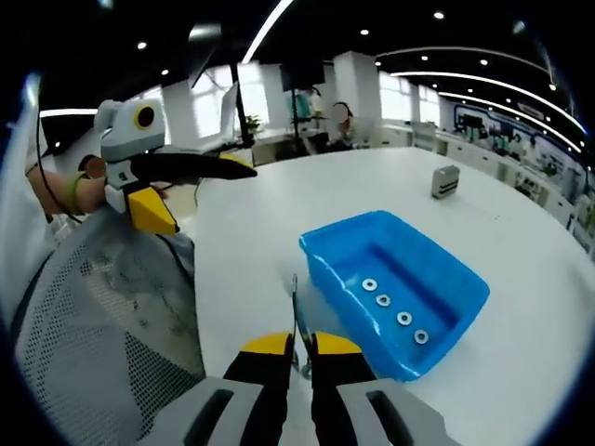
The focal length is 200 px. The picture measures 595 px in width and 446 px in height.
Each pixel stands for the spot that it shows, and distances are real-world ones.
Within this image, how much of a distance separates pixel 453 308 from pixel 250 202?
41.5 centimetres

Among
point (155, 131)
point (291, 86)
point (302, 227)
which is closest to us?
point (155, 131)

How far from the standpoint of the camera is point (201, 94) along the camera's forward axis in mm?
2808

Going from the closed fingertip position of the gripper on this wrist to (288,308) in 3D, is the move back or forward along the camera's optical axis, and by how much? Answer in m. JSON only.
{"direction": "forward", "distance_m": 0.066}

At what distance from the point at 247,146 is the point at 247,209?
0.540 m

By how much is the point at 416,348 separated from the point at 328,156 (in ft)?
2.409

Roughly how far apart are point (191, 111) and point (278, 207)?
419.4cm

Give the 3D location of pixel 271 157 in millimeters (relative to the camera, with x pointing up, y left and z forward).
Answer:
(1243, 441, 2802)

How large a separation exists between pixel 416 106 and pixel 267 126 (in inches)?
177.05

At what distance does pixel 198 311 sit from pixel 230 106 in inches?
31.00

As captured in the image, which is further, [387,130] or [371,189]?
[387,130]

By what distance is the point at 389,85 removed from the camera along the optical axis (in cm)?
357.4

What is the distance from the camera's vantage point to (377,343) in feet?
0.373

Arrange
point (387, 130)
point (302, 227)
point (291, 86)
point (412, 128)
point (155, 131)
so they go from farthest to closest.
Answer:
point (387, 130)
point (412, 128)
point (291, 86)
point (302, 227)
point (155, 131)

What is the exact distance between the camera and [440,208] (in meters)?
0.330

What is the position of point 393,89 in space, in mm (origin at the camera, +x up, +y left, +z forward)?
(4004, -2517, 3676)

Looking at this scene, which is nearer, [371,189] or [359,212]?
[359,212]

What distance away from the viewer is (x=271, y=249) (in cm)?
27.5

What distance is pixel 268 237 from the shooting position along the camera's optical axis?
0.302m

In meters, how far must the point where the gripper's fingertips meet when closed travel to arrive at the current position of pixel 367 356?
0.065

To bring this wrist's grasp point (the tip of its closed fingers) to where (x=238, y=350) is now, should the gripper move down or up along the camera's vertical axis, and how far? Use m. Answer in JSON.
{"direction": "down", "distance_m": 0.042}

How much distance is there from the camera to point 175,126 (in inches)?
115.69

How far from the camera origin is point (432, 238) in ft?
0.844

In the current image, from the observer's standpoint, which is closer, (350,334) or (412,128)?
(350,334)

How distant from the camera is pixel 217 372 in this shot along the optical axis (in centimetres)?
13.5

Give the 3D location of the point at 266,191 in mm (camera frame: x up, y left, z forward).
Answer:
(114, 81, 464)

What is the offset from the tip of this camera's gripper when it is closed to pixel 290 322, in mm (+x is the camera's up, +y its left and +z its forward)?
(-20, 13, 52)
